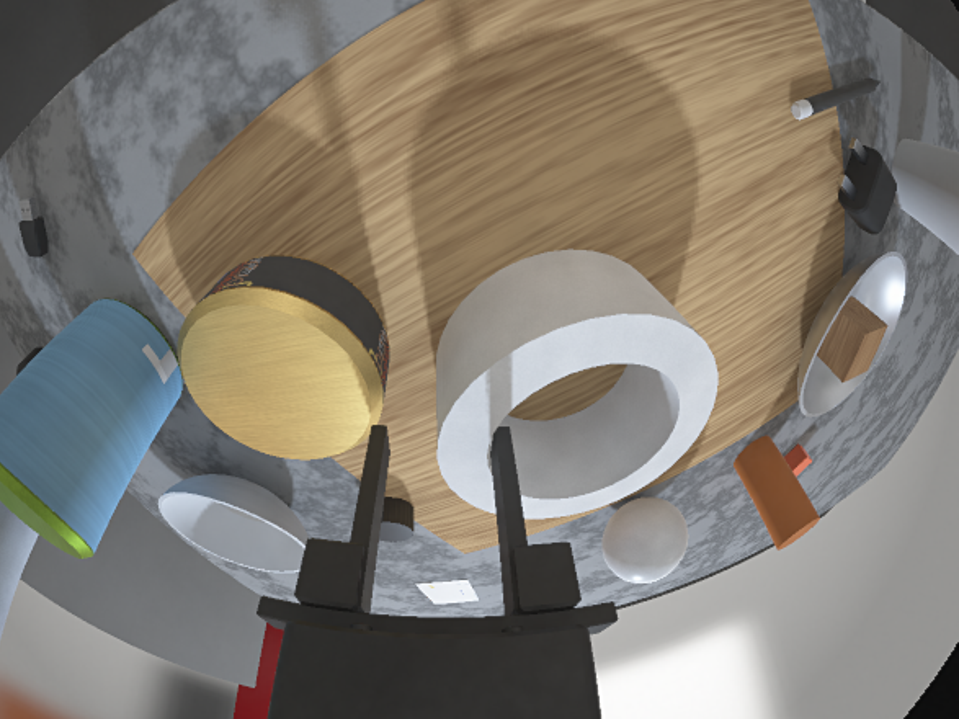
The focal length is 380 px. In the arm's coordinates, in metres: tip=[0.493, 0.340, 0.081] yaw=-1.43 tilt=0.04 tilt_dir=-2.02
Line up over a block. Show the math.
Block: at (851, 340)
Spot straight below the gripper: (438, 364)
Offset right in the image ~ 0.239 m
Offset up in the image ~ 0.032 m
Image right, in the arm's axes = (cos(yaw), sin(yaw)) = (cos(-1.43), sin(-1.43)) = (0.140, -0.990)
Image up, in the arm's axes = (-sin(yaw), cos(yaw)) = (0.990, 0.140)
Move = offset right * image right + offset up * image up = 0.239 * (0.140, -0.990) + 0.032 * (0.990, 0.140) = (0.065, -0.232) m
Goal = tip + move = (0.493, 0.340) + (0.065, -0.232) = (0.558, 0.108) m
Length of the move = sqrt(0.065**2 + (-0.232)**2) = 0.241 m
Lined up to begin with (within 0.02 m)? 0.241 >= 0.02, so no
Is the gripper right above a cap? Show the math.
Cap: at (396, 520)
Spot straight below the gripper: (438, 364)
Offset right in the image ~ -0.026 m
Offset up in the image ~ -0.110 m
Image right, in the arm's axes = (cos(yaw), sin(yaw)) = (cos(-1.43), sin(-1.43)) = (0.140, -0.990)
Image up, in the arm's axes = (-sin(yaw), cos(yaw)) = (0.990, 0.140)
Move = offset right * image right + offset up * image up = -0.026 * (0.140, -0.990) + (-0.110) * (0.990, 0.140) = (-0.113, 0.010) m
Goal = tip + move = (0.493, 0.340) + (-0.113, 0.010) = (0.380, 0.350) m
Length of the move = sqrt((-0.113)**2 + 0.010**2) = 0.113 m
Lined up (within 0.02 m)? 0.113 >= 0.02, so no
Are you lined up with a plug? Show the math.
Plug: at (33, 229)
Spot straight below the gripper: (438, 364)
Offset right in the image ~ -0.209 m
Offset up in the image ~ 0.086 m
Image right, in the arm's axes = (cos(yaw), sin(yaw)) = (cos(-1.43), sin(-1.43)) = (0.140, -0.990)
Image up, in the arm's axes = (-sin(yaw), cos(yaw)) = (0.990, 0.140)
Move = offset right * image right + offset up * image up = -0.209 * (0.140, -0.990) + 0.086 * (0.990, 0.140) = (0.056, 0.219) m
Goal = tip + move = (0.493, 0.340) + (0.056, 0.219) = (0.549, 0.559) m
Length of the move = sqrt(0.056**2 + 0.219**2) = 0.226 m
Lined up (within 0.02 m)? 0.226 >= 0.02, so no
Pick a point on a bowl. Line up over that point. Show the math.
Bowl: at (232, 525)
Spot straight below the gripper: (438, 364)
Offset right in the image ~ -0.162 m
Offset up in the image ~ -0.161 m
Image right, in the arm's axes = (cos(yaw), sin(yaw)) = (cos(-1.43), sin(-1.43)) = (0.140, -0.990)
Image up, in the arm's axes = (-sin(yaw), cos(yaw)) = (0.990, 0.140)
Move = offset right * image right + offset up * image up = -0.162 * (0.140, -0.990) + (-0.161) * (0.990, 0.140) = (-0.182, 0.138) m
Goal = tip + move = (0.493, 0.340) + (-0.182, 0.138) = (0.311, 0.478) m
Length of the move = sqrt((-0.182)**2 + 0.138**2) = 0.228 m
Lined up to begin with (within 0.02 m)? 0.228 >= 0.02, so no
